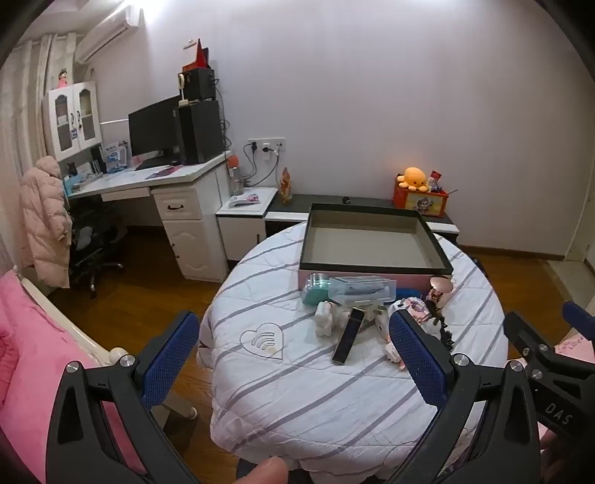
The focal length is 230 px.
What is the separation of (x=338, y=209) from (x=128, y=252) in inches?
81.07

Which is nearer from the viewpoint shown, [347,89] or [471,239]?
[347,89]

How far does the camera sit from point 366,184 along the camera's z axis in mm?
1448

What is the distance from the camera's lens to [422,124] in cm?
113.8

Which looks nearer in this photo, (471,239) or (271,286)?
(271,286)

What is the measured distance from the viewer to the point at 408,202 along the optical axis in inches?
48.94

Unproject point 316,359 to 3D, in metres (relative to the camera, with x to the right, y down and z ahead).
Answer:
(0.033, 0.155, 0.284)

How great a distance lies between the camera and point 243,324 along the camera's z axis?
33.7cm

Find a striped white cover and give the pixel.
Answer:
(298, 391)

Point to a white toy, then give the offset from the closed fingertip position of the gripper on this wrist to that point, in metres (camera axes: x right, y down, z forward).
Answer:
(324,317), offset (0.045, 0.063, 0.171)

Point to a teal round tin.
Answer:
(316,289)

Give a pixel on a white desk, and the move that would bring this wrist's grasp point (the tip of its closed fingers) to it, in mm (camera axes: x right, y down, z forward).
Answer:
[145, 183], offset (-821, -381, 939)

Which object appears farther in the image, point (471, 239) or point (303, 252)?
point (471, 239)

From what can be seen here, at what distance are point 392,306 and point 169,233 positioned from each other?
130.6 cm

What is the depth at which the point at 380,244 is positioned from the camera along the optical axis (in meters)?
0.499

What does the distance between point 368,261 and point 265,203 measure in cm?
99.9

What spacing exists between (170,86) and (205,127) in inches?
24.56

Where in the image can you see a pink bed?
(22, 354)

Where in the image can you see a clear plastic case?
(363, 289)

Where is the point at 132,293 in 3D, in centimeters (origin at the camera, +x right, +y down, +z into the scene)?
(-115.5, 34.7, 134.6)

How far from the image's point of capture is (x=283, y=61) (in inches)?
42.11

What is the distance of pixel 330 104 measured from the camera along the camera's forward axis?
1.198 m

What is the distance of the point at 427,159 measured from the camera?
1262 mm
